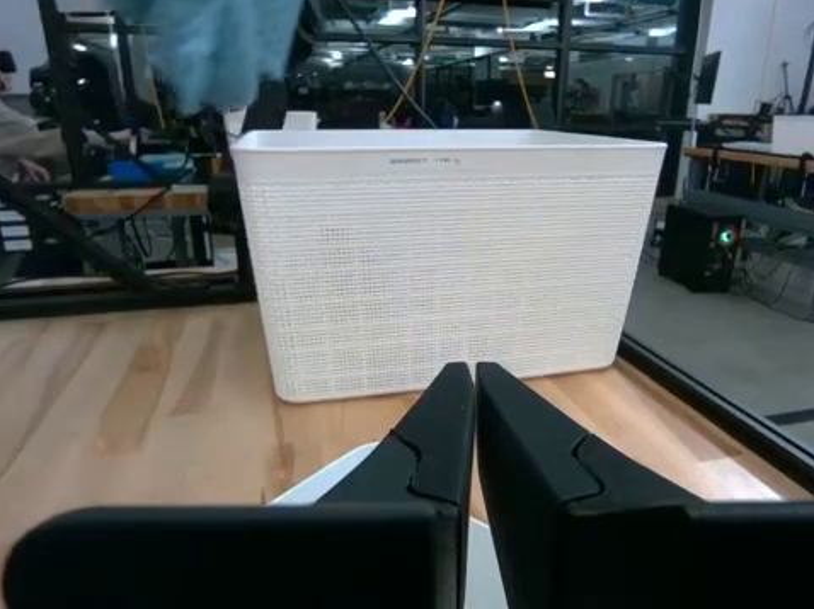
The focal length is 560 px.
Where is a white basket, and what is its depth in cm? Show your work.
Location: (447, 240)
Endpoints: (254, 266), (635, 261)
Size in the image = sqrt((635 - 254)**2 + (266 - 261)**2) = 381 px
Actual size ~ 33.2 cm
Distance from the camera = focal length * actual size / size in the image = 560 * 33.2 / 381 = 48.8 cm
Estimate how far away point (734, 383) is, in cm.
244.0
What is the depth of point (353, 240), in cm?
43.2
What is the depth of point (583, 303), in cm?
51.3
